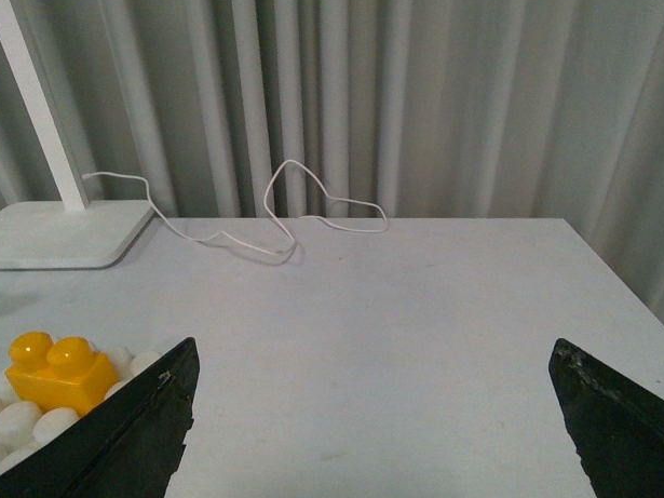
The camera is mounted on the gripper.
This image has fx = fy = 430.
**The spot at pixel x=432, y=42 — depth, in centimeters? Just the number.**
53.1

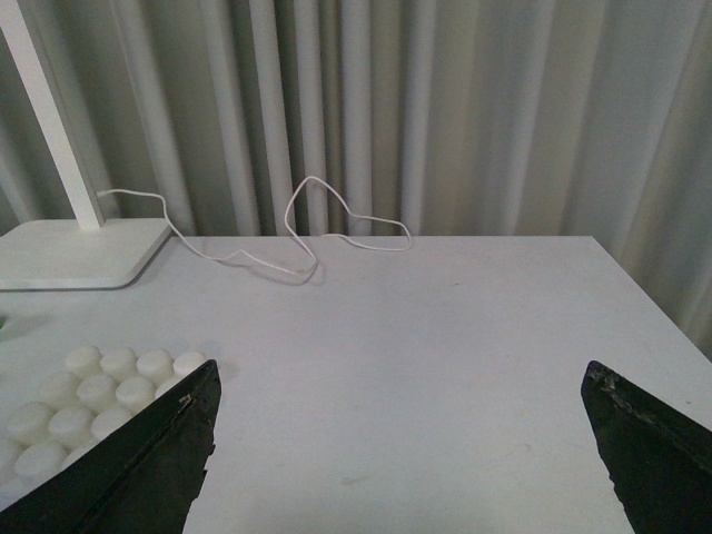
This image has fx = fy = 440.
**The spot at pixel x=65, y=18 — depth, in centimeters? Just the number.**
52.0

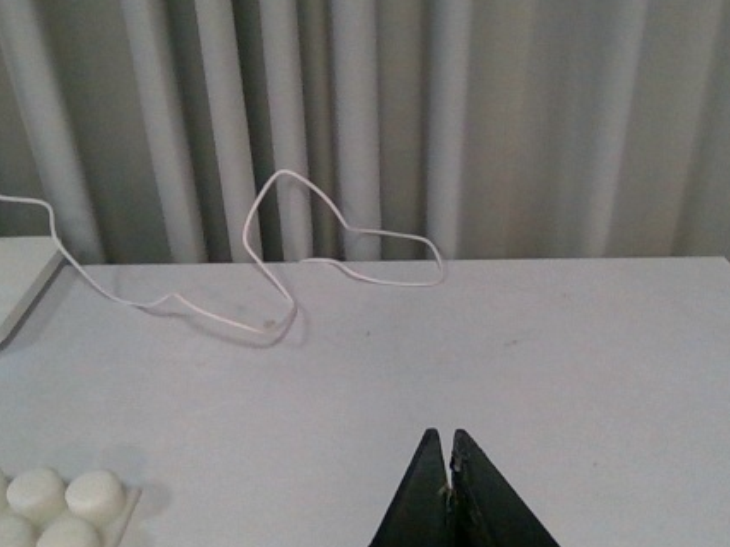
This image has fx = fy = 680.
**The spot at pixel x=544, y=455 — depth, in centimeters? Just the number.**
39.0

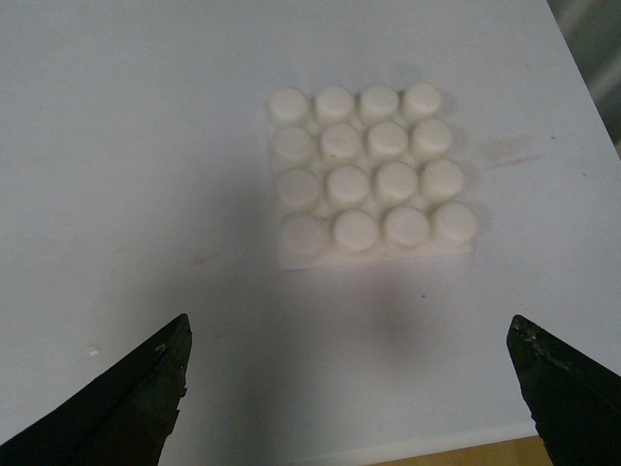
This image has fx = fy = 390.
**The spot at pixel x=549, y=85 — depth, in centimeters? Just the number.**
31.3

